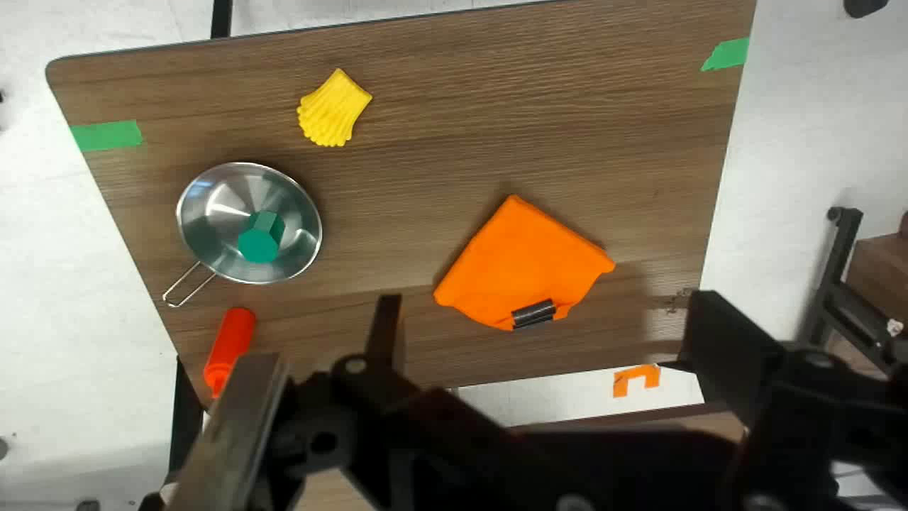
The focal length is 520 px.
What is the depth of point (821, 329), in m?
1.557
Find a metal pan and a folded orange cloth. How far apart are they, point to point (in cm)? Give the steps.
Metal pan: pixel (213, 203), depth: about 51.9 cm
Folded orange cloth: pixel (521, 259), depth: about 58.1 cm
Difference across the image: about 31.9 cm
Depth difference = 58.1 - 51.9 = 6.2 cm
Distance = sqrt(difference across the image^2 + depth difference^2) = sqrt(31.9^2 + 6.2^2) = 32.5 cm
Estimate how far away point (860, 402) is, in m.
0.107
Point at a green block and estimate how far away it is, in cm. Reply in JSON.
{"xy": [260, 240], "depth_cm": 50.5}
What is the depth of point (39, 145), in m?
1.193
